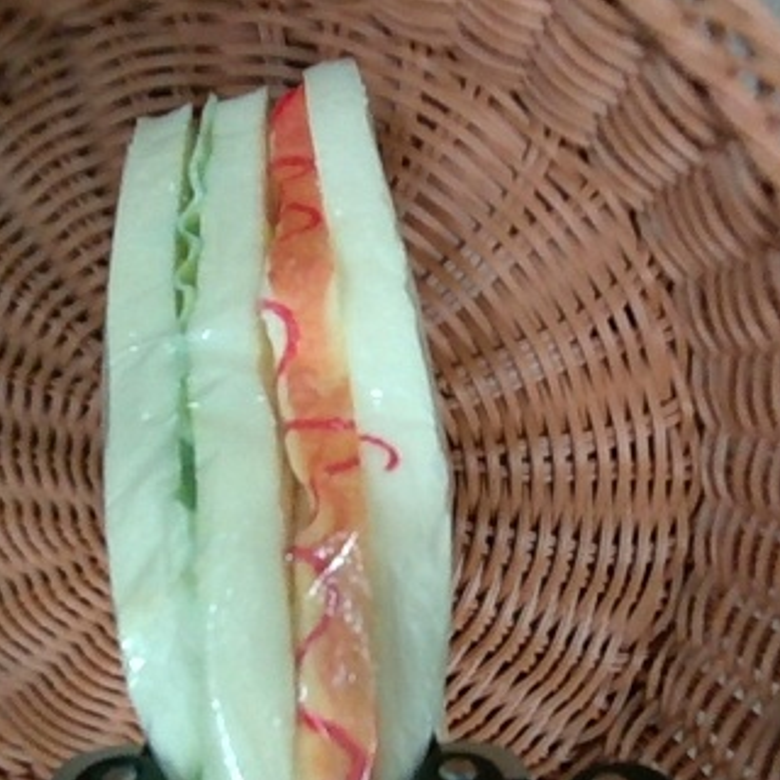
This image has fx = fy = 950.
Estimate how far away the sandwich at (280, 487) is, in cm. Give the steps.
True size ≈ 5.0 cm
Endpoints: (106, 487), (449, 487)
Size in the image = 449 - 106 = 343 px
Distance from the camera = focal length * true size / size in the image = 950 * 5.0 / 343 = 13.8 cm
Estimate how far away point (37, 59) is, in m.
0.213
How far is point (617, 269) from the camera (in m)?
0.212
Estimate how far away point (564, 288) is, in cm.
21.2
